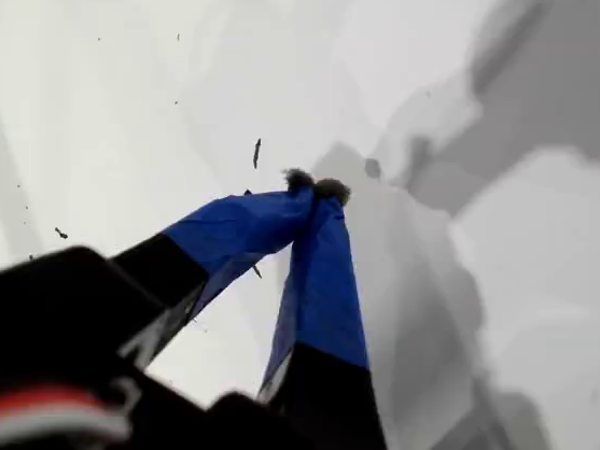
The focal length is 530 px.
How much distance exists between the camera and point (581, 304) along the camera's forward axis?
0.511 feet

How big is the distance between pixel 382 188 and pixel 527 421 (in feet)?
0.289

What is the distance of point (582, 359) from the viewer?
0.517ft

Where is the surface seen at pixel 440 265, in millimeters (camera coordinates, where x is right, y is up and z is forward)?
(47, -14, 177)

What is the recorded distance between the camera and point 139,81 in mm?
246

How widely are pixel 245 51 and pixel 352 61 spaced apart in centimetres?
4.9

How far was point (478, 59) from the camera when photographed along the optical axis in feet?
0.535

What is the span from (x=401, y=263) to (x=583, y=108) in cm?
7.3

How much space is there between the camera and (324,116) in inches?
7.68

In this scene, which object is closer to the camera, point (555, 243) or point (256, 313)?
point (555, 243)

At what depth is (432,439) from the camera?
0.187 m

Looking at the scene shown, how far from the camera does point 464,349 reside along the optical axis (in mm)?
176

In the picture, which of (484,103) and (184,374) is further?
(184,374)

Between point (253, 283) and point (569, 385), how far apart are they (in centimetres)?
12.1

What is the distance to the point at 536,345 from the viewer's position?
0.164 metres

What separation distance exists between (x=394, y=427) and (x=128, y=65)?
196mm

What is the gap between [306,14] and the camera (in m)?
0.194

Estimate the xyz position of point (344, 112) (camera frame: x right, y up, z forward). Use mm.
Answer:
(16, 41, 190)

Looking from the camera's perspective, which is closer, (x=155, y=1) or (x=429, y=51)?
(x=429, y=51)

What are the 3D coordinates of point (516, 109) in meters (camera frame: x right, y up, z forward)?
(0.065, 0.035, 0.159)

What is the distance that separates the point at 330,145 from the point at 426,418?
10.4 centimetres
